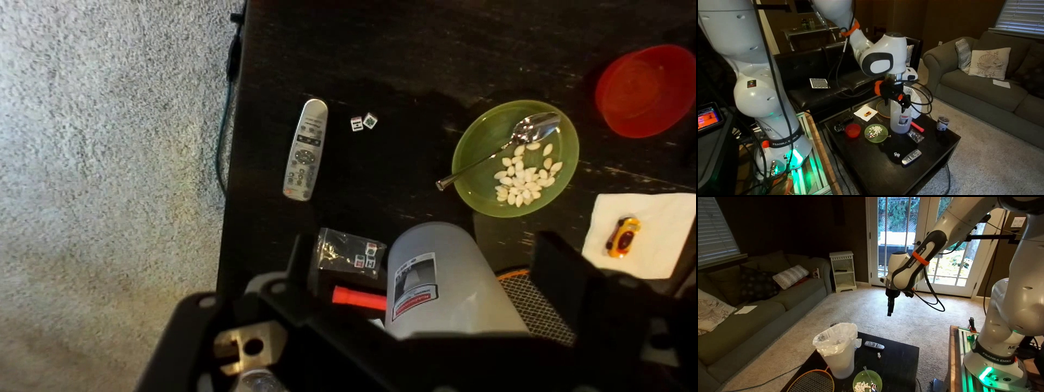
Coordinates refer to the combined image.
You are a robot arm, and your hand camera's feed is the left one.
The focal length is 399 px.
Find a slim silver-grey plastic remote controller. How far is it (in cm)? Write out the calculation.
Position in the image: (305, 151)
Opposite edges: (290, 146), (322, 153)
Apparent size = sqrt((322 - 290)^2 + (153 - 146)^2) = 33 px
Physical size ≈ 4.8 cm
Distance = focal length * physical size / apparent size = 399 * 4.8 / 33 = 58.0 cm
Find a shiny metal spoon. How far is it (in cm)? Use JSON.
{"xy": [529, 131], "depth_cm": 58.0}
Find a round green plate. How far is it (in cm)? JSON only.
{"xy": [484, 137], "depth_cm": 60.0}
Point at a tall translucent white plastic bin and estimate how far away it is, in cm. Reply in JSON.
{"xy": [451, 277], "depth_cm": 48.6}
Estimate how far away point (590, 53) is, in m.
0.546
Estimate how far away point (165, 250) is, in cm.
119.9
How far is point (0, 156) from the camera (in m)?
1.067
